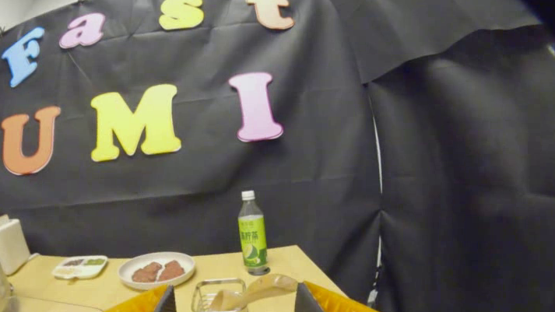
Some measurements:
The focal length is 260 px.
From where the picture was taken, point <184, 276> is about 18.7 inches away.
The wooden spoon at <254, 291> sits 9.6 inches from the camera.
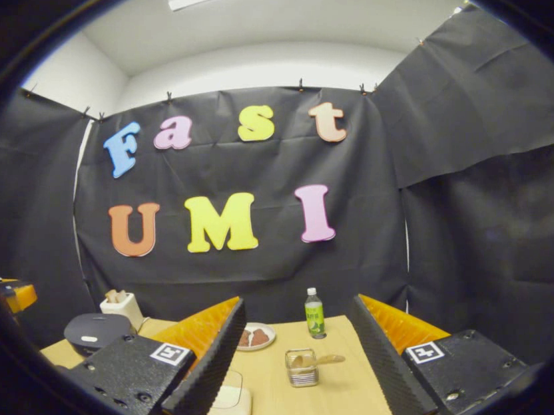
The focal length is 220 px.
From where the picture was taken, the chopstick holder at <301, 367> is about 14.6 inches away.
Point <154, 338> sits 2.9 inches from the camera.
